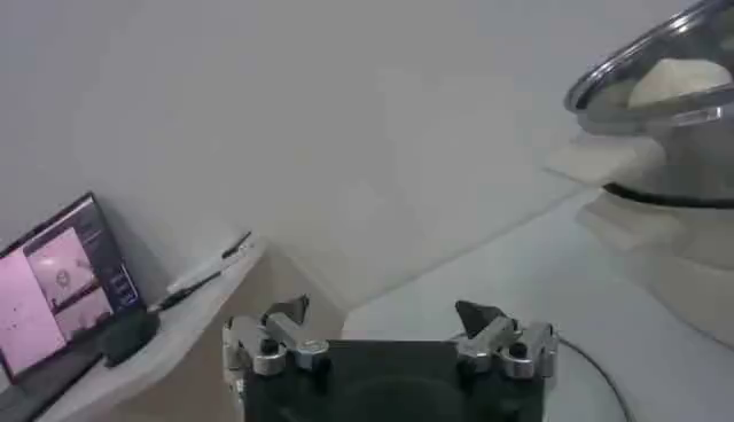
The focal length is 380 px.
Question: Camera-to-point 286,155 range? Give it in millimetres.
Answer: 672 mm

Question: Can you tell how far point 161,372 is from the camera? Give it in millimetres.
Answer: 403 mm

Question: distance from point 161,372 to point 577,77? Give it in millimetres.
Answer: 687 mm

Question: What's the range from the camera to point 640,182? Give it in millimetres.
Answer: 273 mm

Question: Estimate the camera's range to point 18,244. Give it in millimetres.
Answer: 777 mm

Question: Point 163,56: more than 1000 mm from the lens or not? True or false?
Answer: false

